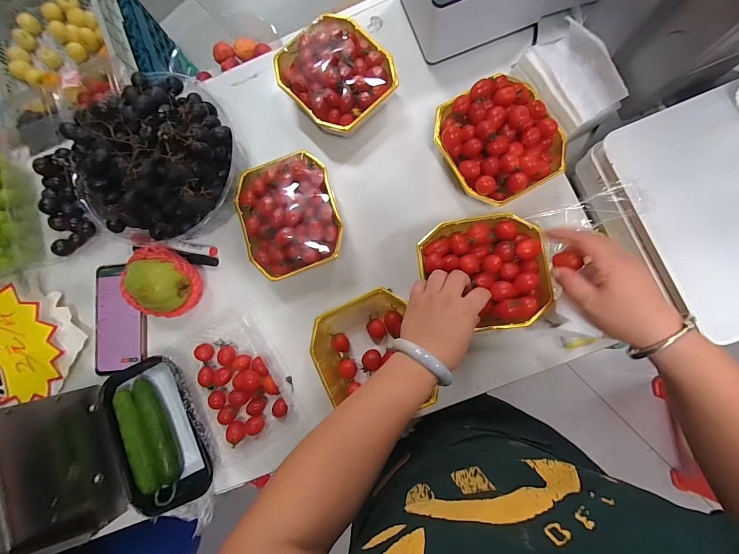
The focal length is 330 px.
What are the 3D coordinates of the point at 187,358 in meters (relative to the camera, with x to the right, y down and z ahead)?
(-0.259, 0.116, 0.465)

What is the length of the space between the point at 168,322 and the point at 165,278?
3.10 inches

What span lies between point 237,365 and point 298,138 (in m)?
0.348

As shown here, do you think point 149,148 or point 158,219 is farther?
point 158,219

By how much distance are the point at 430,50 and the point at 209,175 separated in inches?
13.65

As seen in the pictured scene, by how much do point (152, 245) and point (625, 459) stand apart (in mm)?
1386

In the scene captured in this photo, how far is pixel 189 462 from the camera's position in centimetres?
46.4

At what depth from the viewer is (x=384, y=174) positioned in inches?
18.90

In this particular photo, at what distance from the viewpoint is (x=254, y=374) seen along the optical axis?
0.433 m

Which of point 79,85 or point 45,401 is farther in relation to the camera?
point 79,85

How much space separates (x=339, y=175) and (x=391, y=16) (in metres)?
0.263

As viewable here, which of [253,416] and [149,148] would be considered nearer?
[149,148]

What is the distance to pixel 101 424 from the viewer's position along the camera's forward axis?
1.506 feet

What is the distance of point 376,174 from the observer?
48.1 cm

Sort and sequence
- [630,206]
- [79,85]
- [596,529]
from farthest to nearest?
[79,85] > [630,206] > [596,529]

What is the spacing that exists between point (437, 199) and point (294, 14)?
5.265ft

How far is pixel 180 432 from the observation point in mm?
465

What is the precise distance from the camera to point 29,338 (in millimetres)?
478

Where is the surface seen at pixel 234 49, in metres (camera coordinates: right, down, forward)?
(-0.281, -0.474, 0.680)

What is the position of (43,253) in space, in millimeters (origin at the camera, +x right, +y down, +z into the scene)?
(-508, -37, 508)

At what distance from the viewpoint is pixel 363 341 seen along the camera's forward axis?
450 mm

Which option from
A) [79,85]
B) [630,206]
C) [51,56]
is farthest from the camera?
[51,56]

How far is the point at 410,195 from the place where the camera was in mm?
474
